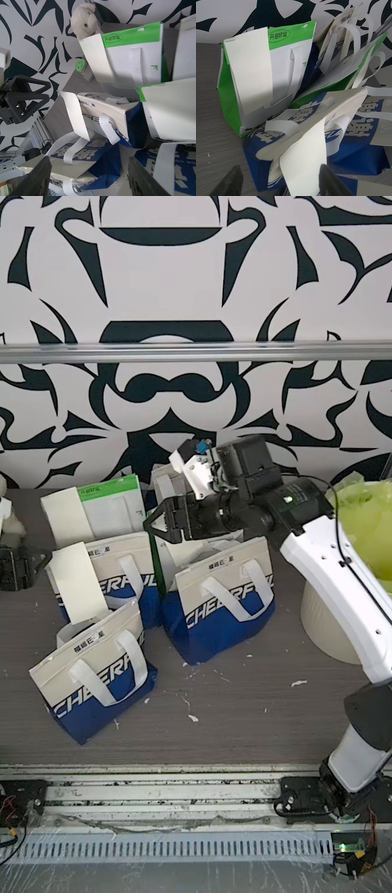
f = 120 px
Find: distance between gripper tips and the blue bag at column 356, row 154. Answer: 29.9 centimetres
